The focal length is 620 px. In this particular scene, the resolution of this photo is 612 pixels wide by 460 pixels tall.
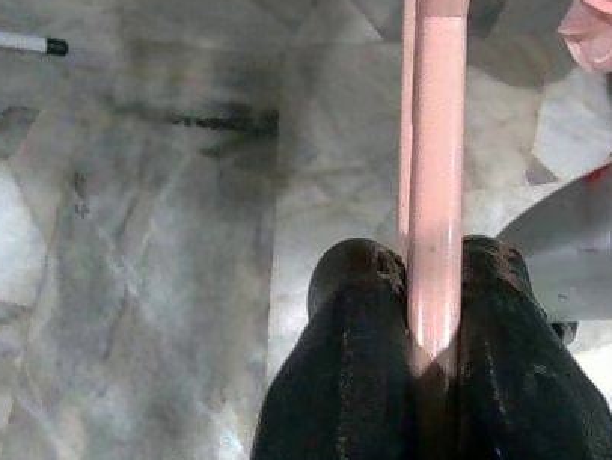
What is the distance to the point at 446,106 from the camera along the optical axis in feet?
0.251

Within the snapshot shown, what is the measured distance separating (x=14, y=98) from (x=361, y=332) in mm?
1010

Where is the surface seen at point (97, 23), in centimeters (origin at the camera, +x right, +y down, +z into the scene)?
(-33.2, -33.2, 101.7)

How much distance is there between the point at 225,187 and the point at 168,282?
15.9 cm

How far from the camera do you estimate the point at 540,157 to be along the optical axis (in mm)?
929

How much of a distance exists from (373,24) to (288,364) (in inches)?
41.19

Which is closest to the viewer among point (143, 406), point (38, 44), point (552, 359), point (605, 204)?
point (552, 359)

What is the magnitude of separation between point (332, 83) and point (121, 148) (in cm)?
33.5

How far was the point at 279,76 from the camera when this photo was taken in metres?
0.981

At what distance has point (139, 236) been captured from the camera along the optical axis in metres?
0.859

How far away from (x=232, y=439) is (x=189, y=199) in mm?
333

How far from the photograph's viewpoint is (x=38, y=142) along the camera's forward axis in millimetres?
922

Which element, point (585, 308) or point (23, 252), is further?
point (23, 252)

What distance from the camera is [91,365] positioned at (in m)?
0.784

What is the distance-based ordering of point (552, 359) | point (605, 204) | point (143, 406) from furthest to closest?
point (143, 406)
point (605, 204)
point (552, 359)

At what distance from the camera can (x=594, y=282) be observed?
34.1cm

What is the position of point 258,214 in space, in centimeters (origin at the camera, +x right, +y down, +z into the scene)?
(-6.5, -2.2, 87.7)

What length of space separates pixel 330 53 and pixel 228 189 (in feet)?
0.982

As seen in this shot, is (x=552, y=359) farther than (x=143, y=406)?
No

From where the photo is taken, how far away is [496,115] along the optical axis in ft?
3.169

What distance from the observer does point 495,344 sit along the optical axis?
0.065m

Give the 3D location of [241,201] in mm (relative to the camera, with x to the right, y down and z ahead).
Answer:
(-89, -41, 884)
